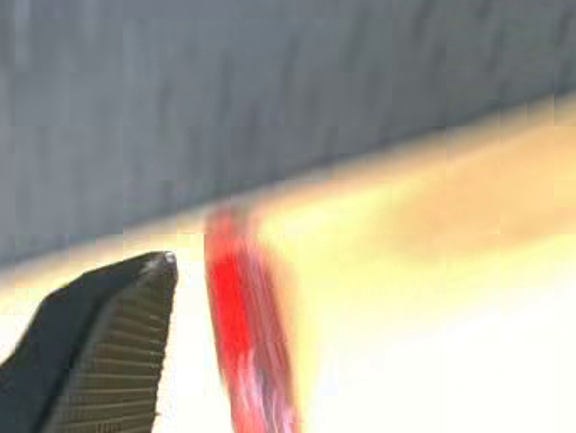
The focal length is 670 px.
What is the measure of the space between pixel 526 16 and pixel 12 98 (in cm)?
17.8

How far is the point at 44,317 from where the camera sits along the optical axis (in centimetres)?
7.7

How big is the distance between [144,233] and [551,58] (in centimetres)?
17.6

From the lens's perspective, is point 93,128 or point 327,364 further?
point 93,128

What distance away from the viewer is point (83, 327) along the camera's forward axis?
0.074 m

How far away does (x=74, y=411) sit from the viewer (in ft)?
0.219

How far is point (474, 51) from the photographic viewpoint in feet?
0.758

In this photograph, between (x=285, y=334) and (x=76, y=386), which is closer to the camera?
(x=76, y=386)

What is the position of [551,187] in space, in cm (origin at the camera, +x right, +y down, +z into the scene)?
(9.1, -1.0, 22.4)

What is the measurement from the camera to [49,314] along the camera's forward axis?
7.7cm

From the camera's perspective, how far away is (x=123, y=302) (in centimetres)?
8.2

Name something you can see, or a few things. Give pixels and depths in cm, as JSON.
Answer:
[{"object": "red-handled screwdriver", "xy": [241, 327], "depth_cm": 22.6}]

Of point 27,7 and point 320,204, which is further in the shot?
point 320,204

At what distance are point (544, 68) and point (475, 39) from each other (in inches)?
1.30

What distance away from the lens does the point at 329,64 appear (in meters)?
0.231

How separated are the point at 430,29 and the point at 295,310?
0.348 feet

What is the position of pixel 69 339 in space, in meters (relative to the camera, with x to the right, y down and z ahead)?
(-0.023, 0.013, 0.072)

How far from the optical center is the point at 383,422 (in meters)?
0.195
